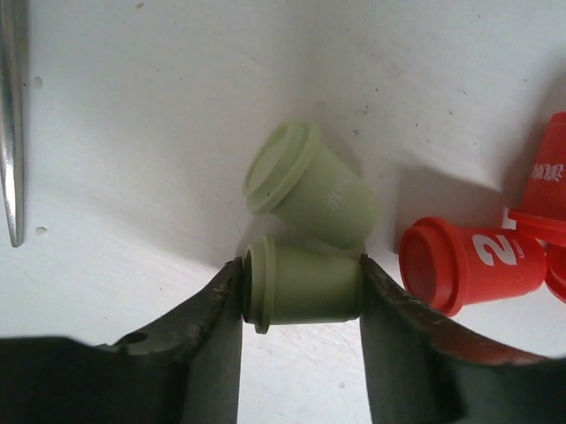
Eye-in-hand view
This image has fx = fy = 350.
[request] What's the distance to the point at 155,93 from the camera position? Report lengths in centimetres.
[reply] 12.7
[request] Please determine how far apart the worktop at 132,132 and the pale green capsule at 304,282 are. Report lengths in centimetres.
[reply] 8.7
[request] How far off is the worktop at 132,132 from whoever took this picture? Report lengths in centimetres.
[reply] 13.2
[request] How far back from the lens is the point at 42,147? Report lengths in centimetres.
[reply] 13.6
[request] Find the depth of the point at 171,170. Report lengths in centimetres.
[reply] 13.7
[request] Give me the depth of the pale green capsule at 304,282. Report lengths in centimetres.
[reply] 12.3
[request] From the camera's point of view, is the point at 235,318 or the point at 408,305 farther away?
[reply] point at 235,318
